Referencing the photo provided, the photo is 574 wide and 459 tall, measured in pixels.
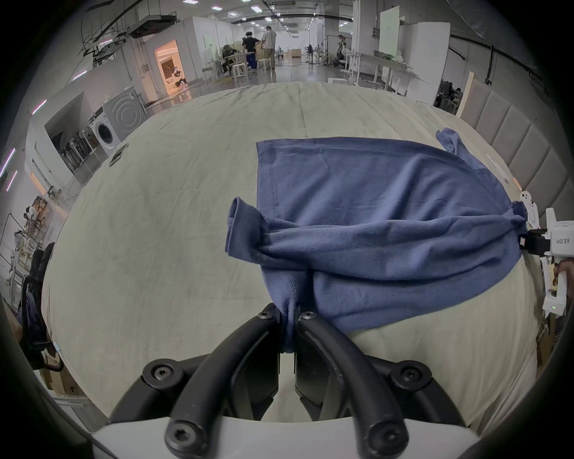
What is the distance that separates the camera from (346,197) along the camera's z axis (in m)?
0.19

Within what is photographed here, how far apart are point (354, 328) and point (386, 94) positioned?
2.952 ft

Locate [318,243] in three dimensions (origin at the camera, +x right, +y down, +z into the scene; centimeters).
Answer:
(2.4, 1.1, 12.8)

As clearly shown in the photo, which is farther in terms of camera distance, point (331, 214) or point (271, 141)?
point (271, 141)

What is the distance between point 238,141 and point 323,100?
0.33 m

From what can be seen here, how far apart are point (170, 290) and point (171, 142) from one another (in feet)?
1.26

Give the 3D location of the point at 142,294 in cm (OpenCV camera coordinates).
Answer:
(-17.1, 7.6, 14.4)

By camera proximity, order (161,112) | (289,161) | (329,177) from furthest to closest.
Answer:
(161,112) > (289,161) > (329,177)

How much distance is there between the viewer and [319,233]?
0.13 m

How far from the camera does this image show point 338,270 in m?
0.13

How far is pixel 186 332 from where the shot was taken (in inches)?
4.96

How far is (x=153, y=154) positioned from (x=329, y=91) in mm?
616

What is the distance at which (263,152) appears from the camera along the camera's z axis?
25.5cm

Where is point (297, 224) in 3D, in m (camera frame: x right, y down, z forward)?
(0.011, -0.005, 0.170)

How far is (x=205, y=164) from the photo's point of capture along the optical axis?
0.839 ft

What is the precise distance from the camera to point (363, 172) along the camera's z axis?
21.3 centimetres

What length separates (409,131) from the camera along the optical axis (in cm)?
31.5

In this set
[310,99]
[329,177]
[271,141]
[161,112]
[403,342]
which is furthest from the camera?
[161,112]

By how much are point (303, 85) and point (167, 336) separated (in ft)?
2.78

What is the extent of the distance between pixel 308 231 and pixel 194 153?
289 millimetres

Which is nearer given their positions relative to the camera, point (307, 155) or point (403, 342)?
point (403, 342)

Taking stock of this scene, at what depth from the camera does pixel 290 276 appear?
0.12 meters

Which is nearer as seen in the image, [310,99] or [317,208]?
[317,208]
